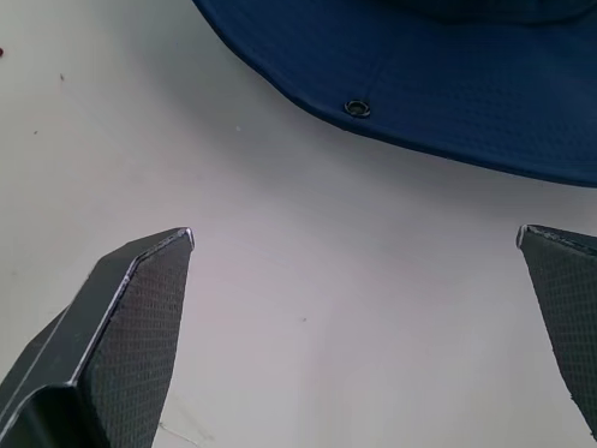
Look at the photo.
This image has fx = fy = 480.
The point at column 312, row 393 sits 15.3cm from the camera.
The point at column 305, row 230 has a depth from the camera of 17.4cm.
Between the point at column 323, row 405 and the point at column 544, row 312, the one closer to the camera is the point at column 544, row 312.
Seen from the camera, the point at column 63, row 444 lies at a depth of 5.9cm.
